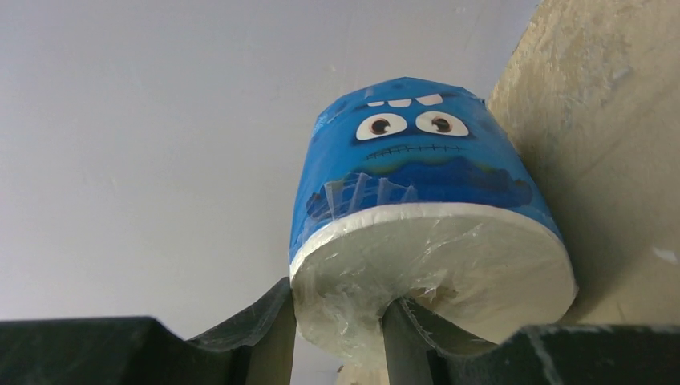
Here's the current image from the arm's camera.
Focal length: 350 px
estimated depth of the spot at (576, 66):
0.156m
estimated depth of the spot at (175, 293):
0.479m
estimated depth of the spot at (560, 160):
0.160m
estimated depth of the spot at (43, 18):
0.199m
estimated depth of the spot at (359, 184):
0.115m
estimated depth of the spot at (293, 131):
0.267m
